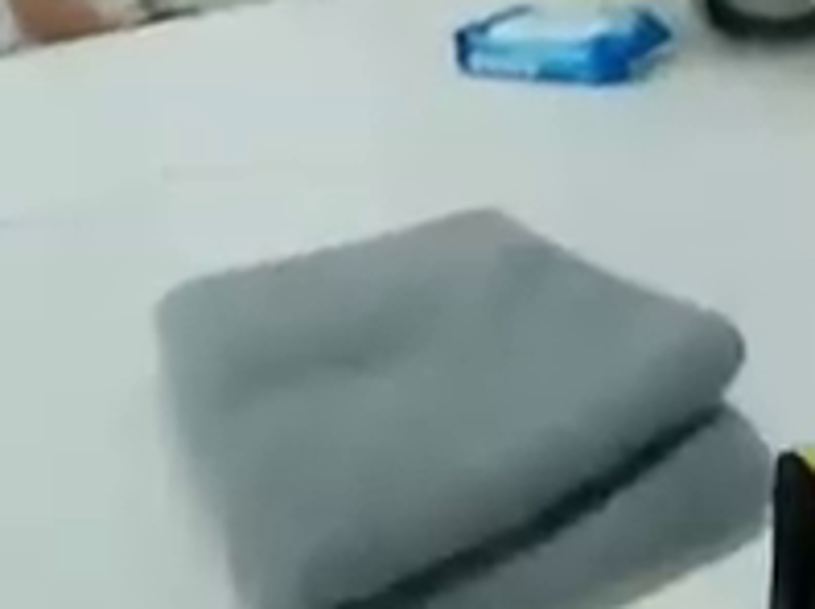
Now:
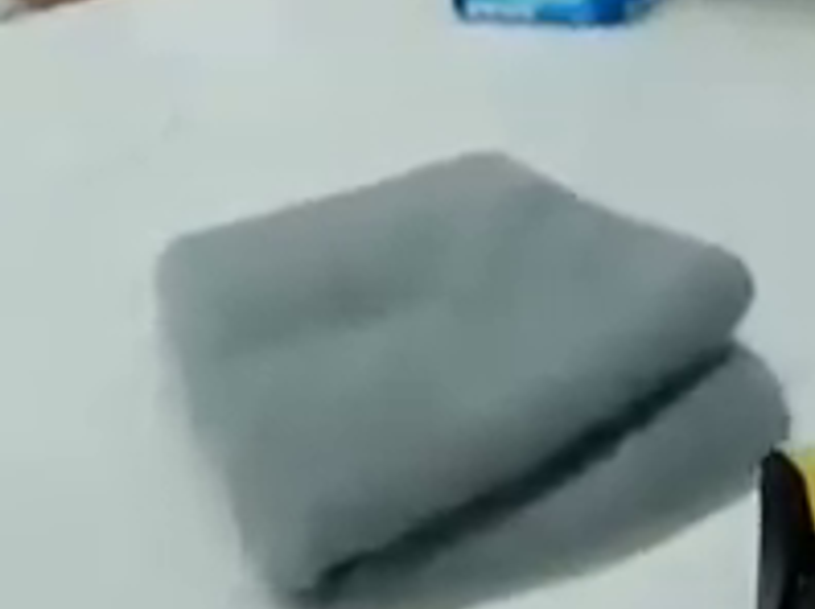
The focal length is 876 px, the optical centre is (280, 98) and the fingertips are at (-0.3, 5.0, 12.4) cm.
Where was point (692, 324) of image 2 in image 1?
[683, 385]
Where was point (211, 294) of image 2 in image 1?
[213, 339]
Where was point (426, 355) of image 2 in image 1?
[424, 407]
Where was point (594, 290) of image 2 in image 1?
[588, 348]
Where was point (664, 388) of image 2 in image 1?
[652, 447]
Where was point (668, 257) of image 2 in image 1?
[662, 319]
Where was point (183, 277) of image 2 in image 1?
[184, 322]
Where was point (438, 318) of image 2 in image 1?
[436, 371]
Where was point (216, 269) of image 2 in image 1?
[217, 315]
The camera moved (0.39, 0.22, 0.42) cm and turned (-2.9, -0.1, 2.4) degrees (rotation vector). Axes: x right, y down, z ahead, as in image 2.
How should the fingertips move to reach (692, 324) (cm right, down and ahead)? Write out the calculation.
Same point in image 1: (683, 385)
Lens distortion: too large to triangulate
Estimated depth ≈ 24.9 cm
Right of the camera ≈ 13.0 cm
Down from the camera ≈ 7.1 cm
From the fingertips = (right, down, depth) − fingertips = (13.0, 7.1, 24.9) − (-0.3, 5.0, 12.4) = (13.3, 2.1, 12.5) cm
Would the fingertips close on that exact spot? no
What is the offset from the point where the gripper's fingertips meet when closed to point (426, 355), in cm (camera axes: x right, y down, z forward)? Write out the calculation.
Same point in image 1: (424, 407)
Lens distortion: too large to triangulate
Estimated depth ≈ 27.0 cm
Right of the camera ≈ 4.7 cm
Down from the camera ≈ 8.3 cm
From the fingertips = (right, down, depth) − fingertips = (4.7, 8.3, 27.0) − (-0.3, 5.0, 12.4) = (5.0, 3.3, 14.6) cm
Would the fingertips close on that exact spot? no
